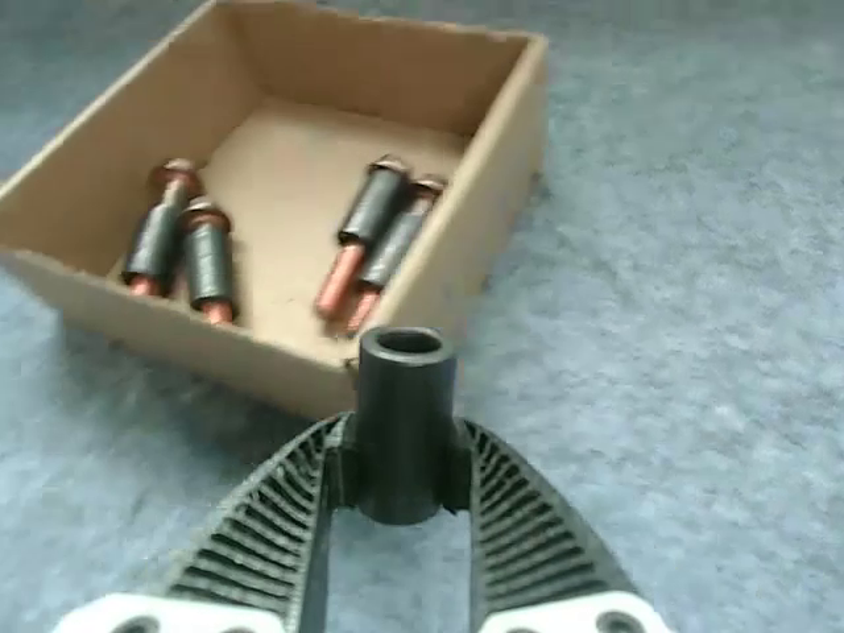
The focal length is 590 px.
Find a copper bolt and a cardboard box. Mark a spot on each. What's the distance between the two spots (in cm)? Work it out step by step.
Copper bolt: at (350, 257), depth ~ 22.0 cm
Cardboard box: at (282, 95), depth ~ 29.7 cm
Difference across the image ~ 9.9 cm
Depth difference = 29.7 - 22.0 = 7.7 cm
Distance = sqrt(difference across the image**2 + depth difference**2) = sqrt(9.9**2 + 7.7**2) = 12.5 cm
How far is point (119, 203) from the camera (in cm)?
23.7
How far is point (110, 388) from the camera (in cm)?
21.4
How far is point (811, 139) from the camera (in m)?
0.246
